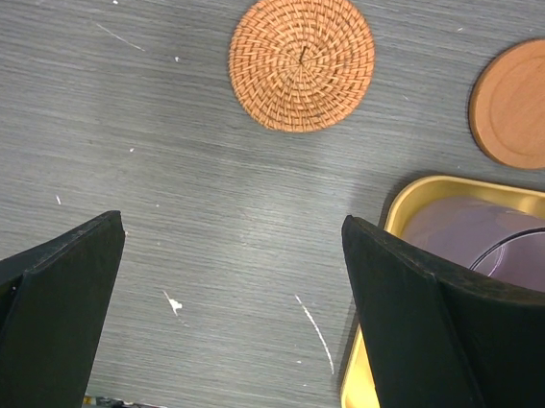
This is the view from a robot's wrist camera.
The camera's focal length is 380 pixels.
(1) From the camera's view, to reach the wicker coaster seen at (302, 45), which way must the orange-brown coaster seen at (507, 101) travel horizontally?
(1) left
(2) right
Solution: (1)
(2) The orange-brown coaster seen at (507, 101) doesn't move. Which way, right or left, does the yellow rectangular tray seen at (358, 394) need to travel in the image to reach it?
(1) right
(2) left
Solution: (1)
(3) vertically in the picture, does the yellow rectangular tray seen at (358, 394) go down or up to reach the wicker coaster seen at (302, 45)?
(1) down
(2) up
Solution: (2)
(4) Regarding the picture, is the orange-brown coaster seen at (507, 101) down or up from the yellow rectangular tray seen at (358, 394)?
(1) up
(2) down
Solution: (1)
